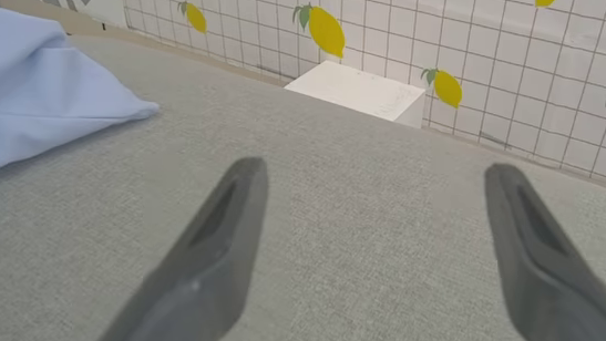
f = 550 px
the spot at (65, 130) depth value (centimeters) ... 40
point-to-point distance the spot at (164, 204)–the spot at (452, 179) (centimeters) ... 20
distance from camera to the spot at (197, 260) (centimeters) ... 9
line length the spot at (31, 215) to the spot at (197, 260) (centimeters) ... 30
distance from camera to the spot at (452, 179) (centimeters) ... 39
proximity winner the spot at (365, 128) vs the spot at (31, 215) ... spot at (31, 215)
